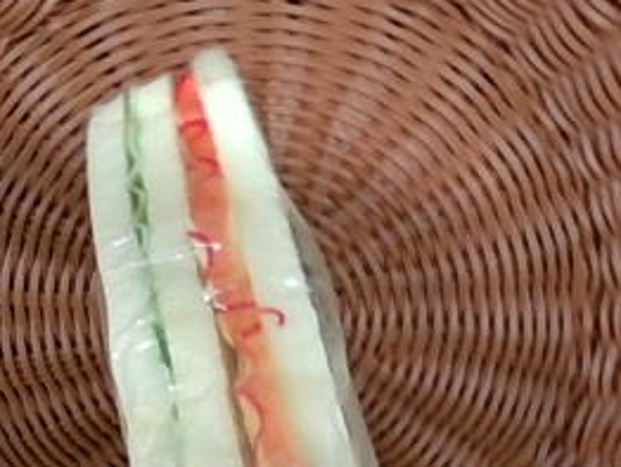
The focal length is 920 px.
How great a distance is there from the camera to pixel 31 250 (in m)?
0.288

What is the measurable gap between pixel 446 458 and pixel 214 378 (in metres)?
0.127

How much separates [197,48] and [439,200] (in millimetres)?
88

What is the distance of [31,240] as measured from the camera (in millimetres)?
287

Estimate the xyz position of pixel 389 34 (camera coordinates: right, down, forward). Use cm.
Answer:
(2.4, -6.0, 28.2)

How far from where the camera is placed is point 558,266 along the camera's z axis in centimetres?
29.9

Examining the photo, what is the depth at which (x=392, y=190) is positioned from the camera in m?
0.289

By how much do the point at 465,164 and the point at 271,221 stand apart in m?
0.083

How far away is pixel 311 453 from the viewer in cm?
20.0

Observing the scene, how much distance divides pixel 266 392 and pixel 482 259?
0.367 feet

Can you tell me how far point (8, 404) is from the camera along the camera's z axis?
0.987 feet

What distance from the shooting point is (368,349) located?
0.301m

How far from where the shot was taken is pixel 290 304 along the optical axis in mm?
219

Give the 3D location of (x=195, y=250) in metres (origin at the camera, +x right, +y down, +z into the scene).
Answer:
(-0.029, 0.004, 0.229)

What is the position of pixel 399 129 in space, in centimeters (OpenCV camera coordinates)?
(2.7, -3.2, 28.5)

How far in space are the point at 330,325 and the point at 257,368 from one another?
1.07 inches

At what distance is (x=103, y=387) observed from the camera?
0.297 meters

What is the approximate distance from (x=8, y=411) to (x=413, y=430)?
0.445 feet
